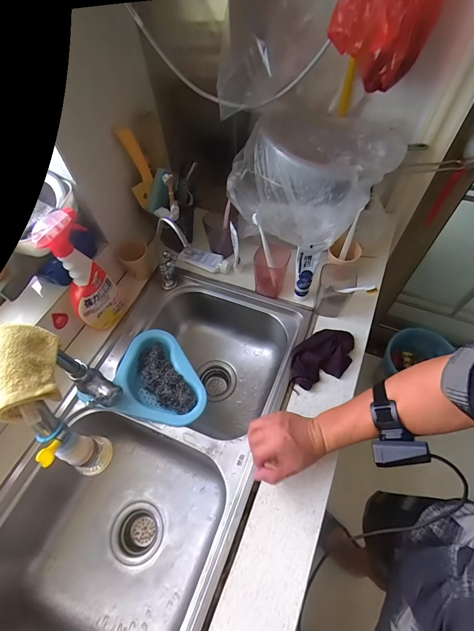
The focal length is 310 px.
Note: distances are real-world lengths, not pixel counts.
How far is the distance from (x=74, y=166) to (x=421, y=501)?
99.4cm

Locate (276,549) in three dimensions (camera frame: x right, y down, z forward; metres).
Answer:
(0.063, 0.370, 0.498)

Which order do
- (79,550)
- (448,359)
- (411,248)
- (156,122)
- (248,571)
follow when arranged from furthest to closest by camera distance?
(411,248) → (156,122) → (79,550) → (248,571) → (448,359)

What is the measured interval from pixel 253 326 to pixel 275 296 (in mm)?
95

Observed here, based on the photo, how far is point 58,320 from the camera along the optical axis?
667 millimetres

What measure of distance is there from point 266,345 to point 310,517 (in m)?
0.397

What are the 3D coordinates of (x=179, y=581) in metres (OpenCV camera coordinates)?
(-0.114, 0.528, 0.623)

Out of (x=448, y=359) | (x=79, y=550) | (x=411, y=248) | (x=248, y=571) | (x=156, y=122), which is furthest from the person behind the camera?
(x=411, y=248)

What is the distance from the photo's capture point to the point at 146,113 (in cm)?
76.7

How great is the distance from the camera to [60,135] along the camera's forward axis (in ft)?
2.067

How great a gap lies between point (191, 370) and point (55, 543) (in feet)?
1.464

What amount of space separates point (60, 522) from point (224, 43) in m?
1.039

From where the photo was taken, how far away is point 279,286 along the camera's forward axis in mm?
748

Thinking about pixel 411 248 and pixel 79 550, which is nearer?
pixel 79 550

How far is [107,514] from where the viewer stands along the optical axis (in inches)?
27.96

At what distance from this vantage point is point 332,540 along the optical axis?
1.137 meters

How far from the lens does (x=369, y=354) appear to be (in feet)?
5.205

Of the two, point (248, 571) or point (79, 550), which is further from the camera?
point (79, 550)

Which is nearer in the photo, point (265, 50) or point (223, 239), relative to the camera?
point (265, 50)

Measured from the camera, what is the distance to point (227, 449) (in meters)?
0.584

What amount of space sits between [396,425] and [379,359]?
4.063 feet

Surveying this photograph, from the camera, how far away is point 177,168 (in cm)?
86.1

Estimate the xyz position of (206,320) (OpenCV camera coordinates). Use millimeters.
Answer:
(-82, 13, 838)
